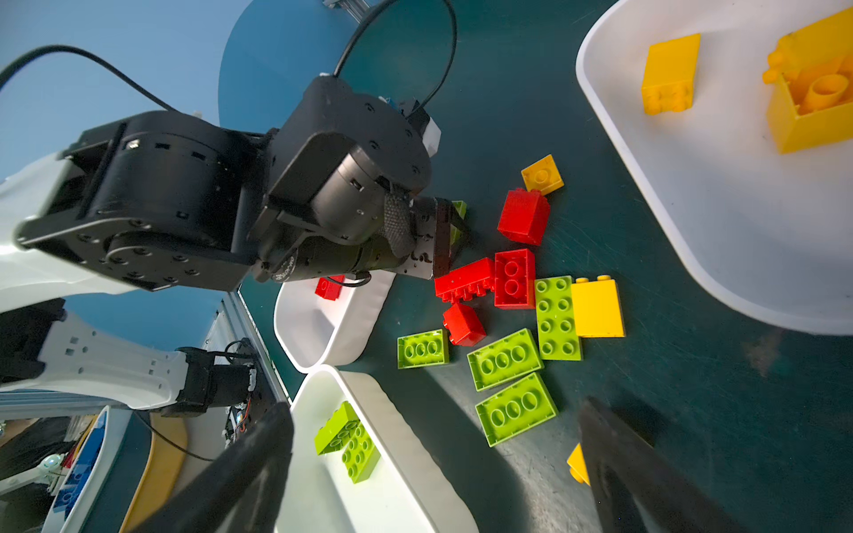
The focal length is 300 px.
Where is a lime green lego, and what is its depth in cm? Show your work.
Pixel: (502, 361)
Edges: (471, 371), (535, 347)
Size in the image = sqrt((535 - 471)^2 + (371 - 347)^2) = 68 px
Physical size: about 6.3 cm
Distance = focal length * physical size / size in the image = 300 * 6.3 / 68 = 27.8 cm
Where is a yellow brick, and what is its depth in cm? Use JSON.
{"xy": [540, 174], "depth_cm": 29.5}
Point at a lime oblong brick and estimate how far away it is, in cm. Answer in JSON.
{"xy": [555, 308], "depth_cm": 25.3}
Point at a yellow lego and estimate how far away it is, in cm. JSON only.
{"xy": [671, 63], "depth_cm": 22.8}
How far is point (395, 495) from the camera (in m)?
0.302
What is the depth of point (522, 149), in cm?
32.9
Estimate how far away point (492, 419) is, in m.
0.256
